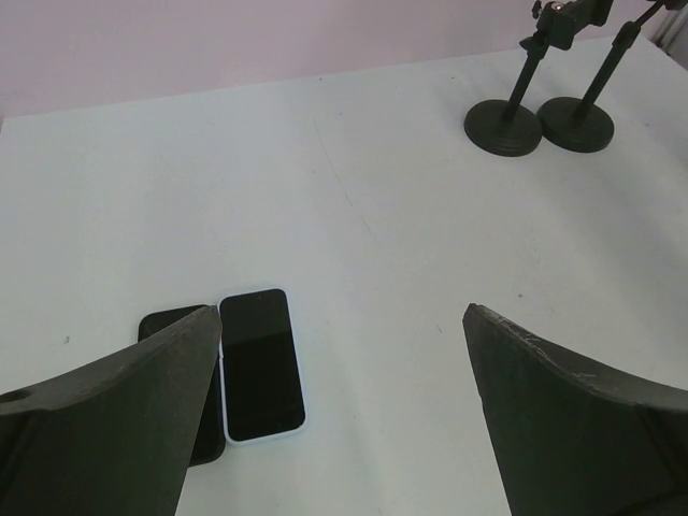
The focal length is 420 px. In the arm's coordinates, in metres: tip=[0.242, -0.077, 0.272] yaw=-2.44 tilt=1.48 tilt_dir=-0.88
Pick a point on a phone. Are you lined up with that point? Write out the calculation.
Phone: at (263, 407)
Spot straight below the gripper: (336, 450)
Offset right in the picture ≈ -0.067 m
Offset up in the picture ≈ 0.035 m
Picture right, in the arm's axes = (cos(yaw), sin(yaw)) = (cos(-2.44), sin(-2.44)) = (-0.764, -0.645)
Picture up, in the arm's axes = (-sin(yaw), cos(yaw)) = (0.645, -0.764)
Move = offset right * picture right + offset up * picture up = -0.067 * (-0.764, -0.645) + 0.035 * (0.645, -0.764) = (0.074, 0.016) m
Target = tip + move = (0.242, -0.077) + (0.074, 0.016) = (0.316, -0.061) m
Distance to move = sqrt(0.074^2 + 0.016^2) = 0.076 m
Lined up (within 0.02 m)? 0.076 >= 0.02, so no
